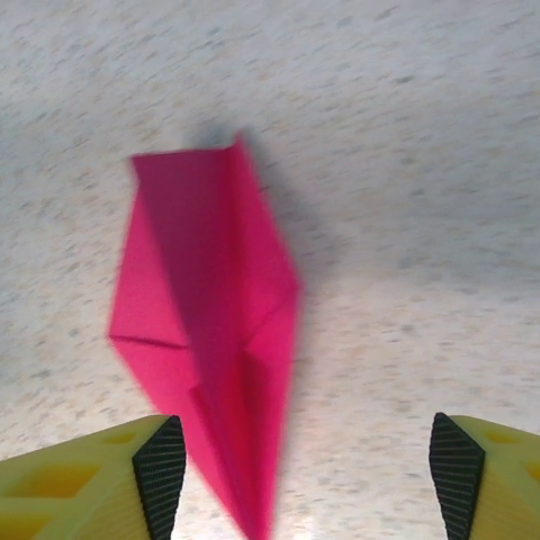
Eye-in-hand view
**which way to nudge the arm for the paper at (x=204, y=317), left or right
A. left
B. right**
A. left

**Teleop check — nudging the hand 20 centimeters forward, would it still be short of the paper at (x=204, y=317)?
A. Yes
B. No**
B. No

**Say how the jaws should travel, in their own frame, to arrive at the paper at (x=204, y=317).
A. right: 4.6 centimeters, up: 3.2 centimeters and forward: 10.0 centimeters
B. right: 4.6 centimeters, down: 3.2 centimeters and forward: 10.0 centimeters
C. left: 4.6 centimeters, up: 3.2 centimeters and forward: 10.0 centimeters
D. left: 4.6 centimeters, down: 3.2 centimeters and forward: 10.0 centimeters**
D. left: 4.6 centimeters, down: 3.2 centimeters and forward: 10.0 centimeters

